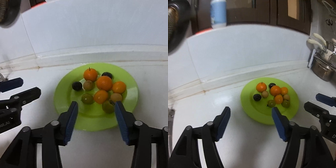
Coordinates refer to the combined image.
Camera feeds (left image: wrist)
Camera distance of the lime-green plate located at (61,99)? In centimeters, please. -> ~24.5 centimeters.
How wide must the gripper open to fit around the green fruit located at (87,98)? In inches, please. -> ~1.2 inches.
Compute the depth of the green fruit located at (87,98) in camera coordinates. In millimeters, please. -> ~230 millimeters.
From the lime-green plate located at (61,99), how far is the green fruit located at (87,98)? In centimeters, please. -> ~7.0 centimeters.
